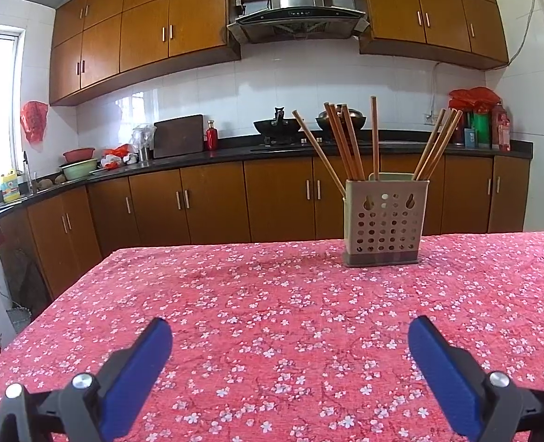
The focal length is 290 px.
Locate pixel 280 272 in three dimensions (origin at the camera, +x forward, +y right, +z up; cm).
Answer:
(45.8, 1.4, -8.4)

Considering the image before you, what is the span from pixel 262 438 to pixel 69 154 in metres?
2.559

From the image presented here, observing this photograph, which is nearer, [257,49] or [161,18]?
[161,18]

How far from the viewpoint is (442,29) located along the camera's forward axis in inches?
54.54

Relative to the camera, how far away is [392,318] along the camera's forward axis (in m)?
0.310

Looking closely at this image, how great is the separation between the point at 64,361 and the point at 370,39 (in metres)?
2.108

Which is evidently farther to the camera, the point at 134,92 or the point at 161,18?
the point at 134,92

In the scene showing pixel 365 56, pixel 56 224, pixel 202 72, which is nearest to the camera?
pixel 56 224

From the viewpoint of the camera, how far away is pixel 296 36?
1.769 m

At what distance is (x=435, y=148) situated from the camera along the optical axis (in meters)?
0.375

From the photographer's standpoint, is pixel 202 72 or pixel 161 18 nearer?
pixel 161 18

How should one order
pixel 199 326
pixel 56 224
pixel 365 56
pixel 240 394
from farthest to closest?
pixel 365 56
pixel 56 224
pixel 199 326
pixel 240 394

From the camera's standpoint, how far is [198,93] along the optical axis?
2.062 m

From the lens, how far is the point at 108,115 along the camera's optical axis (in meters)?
2.166

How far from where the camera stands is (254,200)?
1.654 meters

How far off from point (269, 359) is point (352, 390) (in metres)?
0.091

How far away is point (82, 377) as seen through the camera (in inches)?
2.54

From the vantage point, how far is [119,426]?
0.061 metres

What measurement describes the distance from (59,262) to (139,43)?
156.2cm

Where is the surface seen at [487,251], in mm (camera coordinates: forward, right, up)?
(451, 427, -54)

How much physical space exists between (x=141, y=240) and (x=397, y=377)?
187.3cm

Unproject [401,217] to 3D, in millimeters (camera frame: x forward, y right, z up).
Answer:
(425, 206, 7)

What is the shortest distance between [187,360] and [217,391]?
0.060 m
